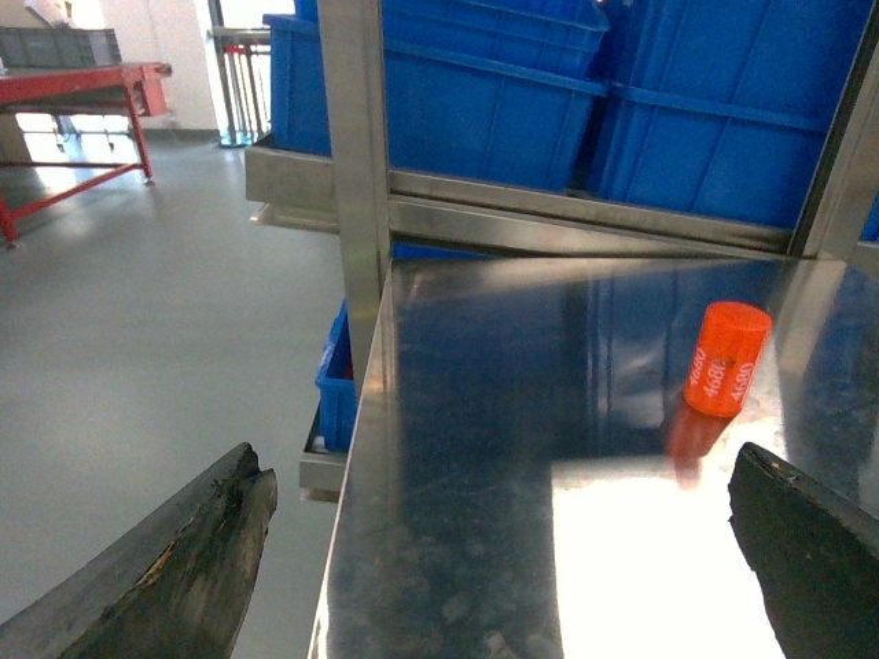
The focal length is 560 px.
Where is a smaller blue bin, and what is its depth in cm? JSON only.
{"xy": [334, 380], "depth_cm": 96.7}
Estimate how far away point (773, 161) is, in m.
0.76
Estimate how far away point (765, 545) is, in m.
0.09
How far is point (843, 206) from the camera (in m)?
0.71
